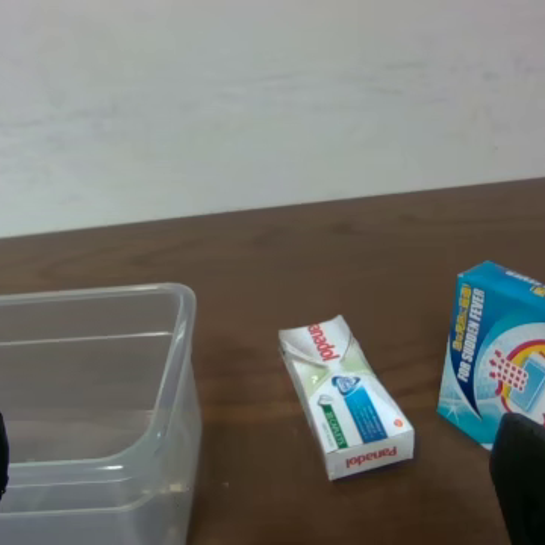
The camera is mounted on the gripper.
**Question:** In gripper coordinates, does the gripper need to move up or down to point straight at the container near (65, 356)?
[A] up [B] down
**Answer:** [B] down

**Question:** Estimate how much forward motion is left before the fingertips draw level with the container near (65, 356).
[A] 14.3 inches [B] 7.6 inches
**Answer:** [B] 7.6 inches

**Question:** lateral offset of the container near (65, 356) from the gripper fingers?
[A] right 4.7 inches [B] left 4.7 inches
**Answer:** [B] left 4.7 inches

